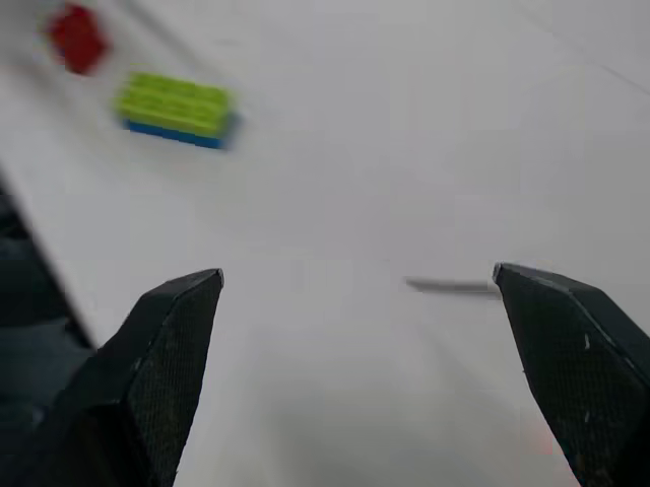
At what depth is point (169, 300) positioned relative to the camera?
7.3cm

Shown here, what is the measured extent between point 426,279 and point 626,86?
9.90 inches

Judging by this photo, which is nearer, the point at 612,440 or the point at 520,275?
the point at 612,440

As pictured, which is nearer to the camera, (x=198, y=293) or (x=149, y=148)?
(x=198, y=293)

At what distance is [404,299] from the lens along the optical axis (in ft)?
0.65

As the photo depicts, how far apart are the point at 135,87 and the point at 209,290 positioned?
196 millimetres

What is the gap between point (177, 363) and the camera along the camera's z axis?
0.235 ft

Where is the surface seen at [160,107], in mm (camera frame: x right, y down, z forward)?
(-90, -82, 229)

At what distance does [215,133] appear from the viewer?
0.23 meters

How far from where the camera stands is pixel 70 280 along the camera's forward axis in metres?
0.20

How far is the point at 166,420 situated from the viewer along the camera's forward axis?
67 millimetres

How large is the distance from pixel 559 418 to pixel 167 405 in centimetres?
7.2

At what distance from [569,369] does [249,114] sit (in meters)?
0.24

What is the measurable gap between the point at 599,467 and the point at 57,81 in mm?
333

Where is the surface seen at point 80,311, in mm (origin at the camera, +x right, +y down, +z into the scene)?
(-114, 31, 191)

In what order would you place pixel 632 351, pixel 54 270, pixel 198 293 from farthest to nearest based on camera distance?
1. pixel 54 270
2. pixel 198 293
3. pixel 632 351

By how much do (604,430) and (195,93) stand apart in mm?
242

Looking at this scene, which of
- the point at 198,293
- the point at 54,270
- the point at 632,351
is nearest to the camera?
the point at 632,351

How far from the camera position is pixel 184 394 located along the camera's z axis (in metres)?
0.07

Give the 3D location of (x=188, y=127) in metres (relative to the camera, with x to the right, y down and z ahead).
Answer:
(-0.074, -0.069, 0.229)

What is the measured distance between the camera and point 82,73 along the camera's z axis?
0.858 ft

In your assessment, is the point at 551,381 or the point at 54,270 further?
the point at 54,270

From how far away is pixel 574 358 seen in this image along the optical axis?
0.230 feet
